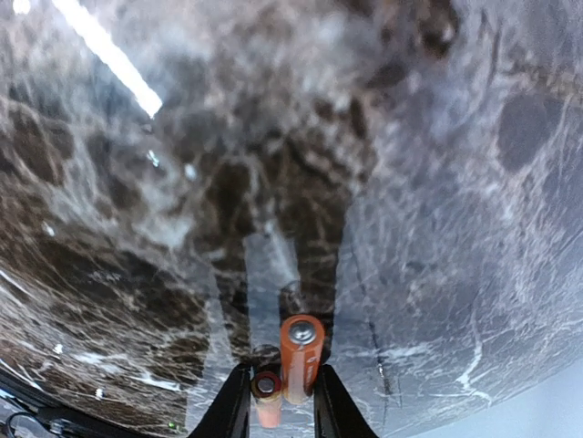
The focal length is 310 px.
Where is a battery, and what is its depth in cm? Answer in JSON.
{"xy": [302, 330], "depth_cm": 7.1}
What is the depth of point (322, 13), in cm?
3.3
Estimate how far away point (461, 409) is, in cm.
17.6
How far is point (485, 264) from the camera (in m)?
0.065
